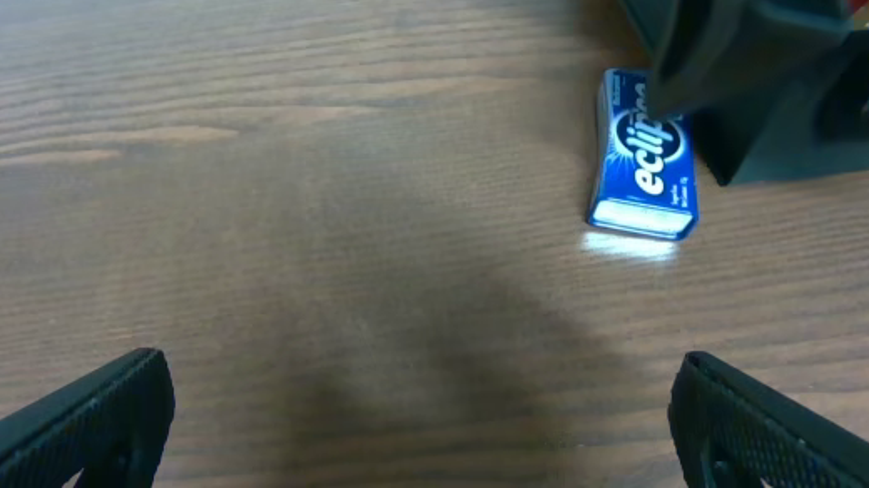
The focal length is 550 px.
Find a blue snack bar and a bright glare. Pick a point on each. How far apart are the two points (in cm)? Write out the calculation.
Blue snack bar: at (644, 198), depth ~ 21.3 cm
Bright glare: at (644, 248), depth ~ 22.7 cm
Difference in the image plane ~ 2.2 cm
Depth difference = 22.7 - 21.3 = 1.4 cm
Distance = sqrt(difference in the image plane**2 + depth difference**2) = sqrt(2.2**2 + 1.4**2) = 2.6 cm
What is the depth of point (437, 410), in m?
0.19
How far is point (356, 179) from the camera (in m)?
0.26
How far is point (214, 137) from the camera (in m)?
0.28
